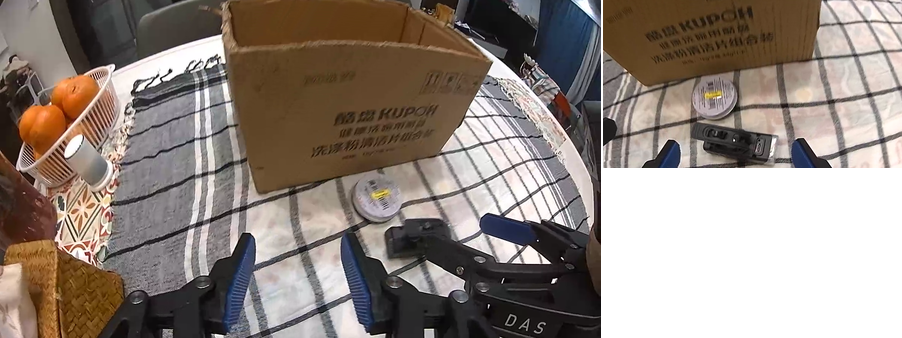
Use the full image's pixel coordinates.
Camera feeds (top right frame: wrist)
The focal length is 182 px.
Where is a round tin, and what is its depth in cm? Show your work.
Location: (715, 100)
Endpoints: (691, 98), (737, 98)
Size in pixels = 737 - 691 = 46 px
Physical size ~ 5.1 cm
Depth = focal length * physical size / size in pixels = 182 * 5.1 / 46 = 20.2 cm
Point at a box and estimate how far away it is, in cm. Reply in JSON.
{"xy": [720, 8], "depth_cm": 13.3}
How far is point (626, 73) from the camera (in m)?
0.28
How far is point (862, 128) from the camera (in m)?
0.16
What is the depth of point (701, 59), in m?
0.20
